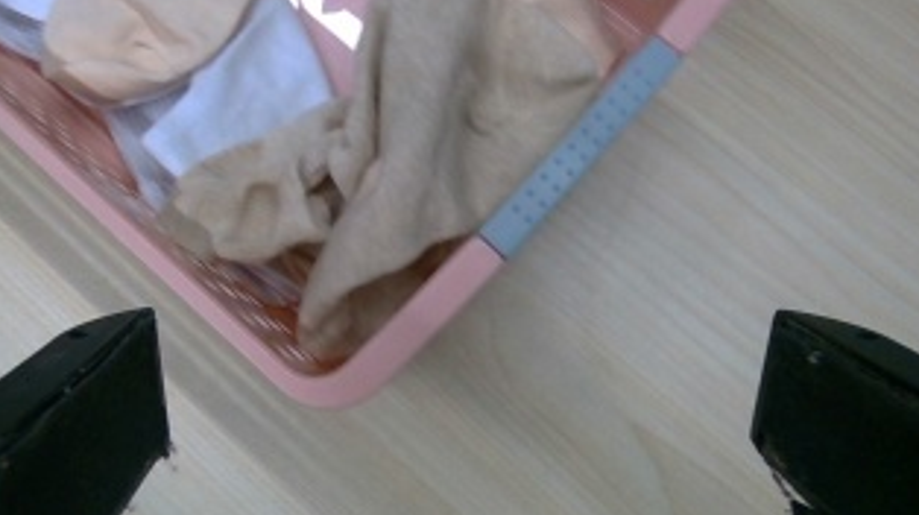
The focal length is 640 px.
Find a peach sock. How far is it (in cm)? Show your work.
Location: (150, 10)
Opposite edges: (45, 23), (238, 23)
Apparent span = 238 - 45 = 193 px
Actual span ~ 7.9 cm
Distance = focal length * actual span / apparent span = 640 * 7.9 / 193 = 26.2 cm
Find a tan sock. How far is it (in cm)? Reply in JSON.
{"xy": [443, 130], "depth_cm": 20.3}
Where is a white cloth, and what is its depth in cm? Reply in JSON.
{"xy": [229, 86], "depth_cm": 24.0}
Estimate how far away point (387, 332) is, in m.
0.169
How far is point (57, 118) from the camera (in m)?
0.249
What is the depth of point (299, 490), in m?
0.243
